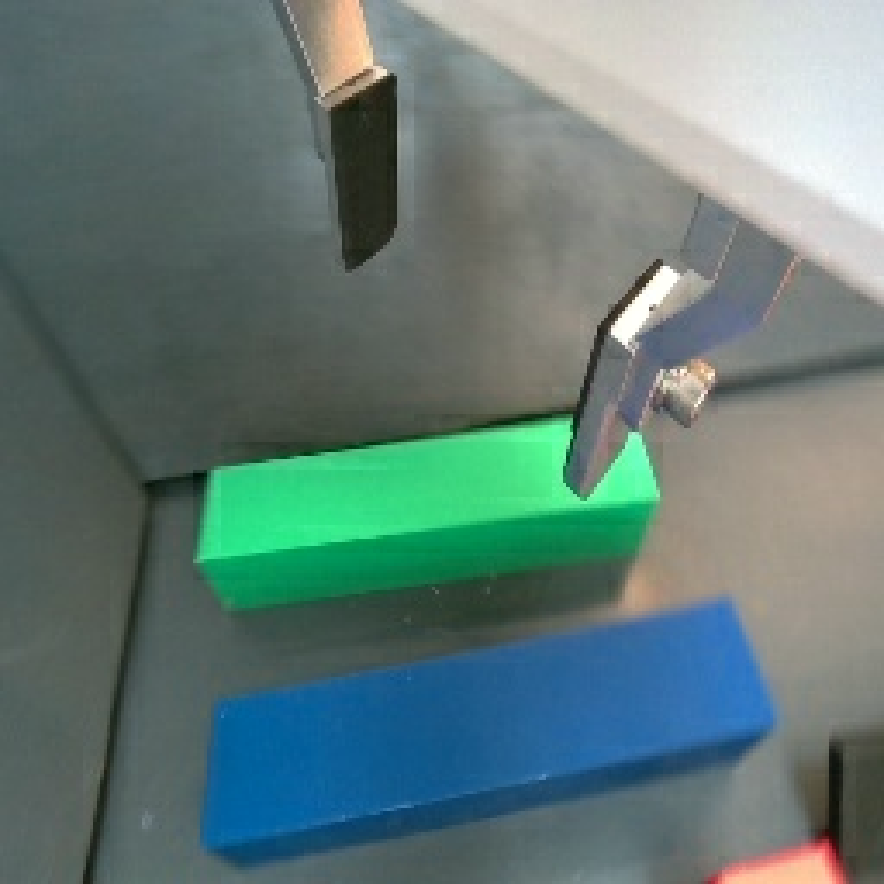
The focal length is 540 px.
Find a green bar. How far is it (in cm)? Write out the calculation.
Location: (485, 502)
Endpoints: (202, 541), (654, 479)
Size in pixels = sqrt((654 - 202)**2 + (541 - 479)**2) = 456 px
Real size ~ 19.8 cm
Depth = focal length * real size / size in pixels = 540 * 19.8 / 456 = 23.4 cm
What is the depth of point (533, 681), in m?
0.197
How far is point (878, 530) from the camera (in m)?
0.258
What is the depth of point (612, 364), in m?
0.118
